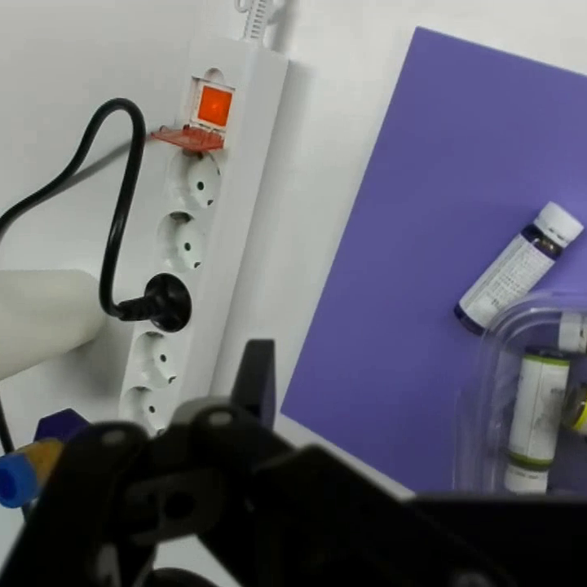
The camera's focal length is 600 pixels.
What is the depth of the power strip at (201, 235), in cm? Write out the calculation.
Physical span ≈ 5.9 cm
Opposite edges: (157, 225), (244, 246)
Span in pixels = √((244 − 157)² + (246 − 225)²) = 89 px
Depth = focal length × physical span / span in pixels = 600 × 5.9 / 89 = 39.8 cm
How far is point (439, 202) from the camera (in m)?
0.354
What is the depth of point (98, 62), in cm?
44.9
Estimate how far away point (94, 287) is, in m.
0.485
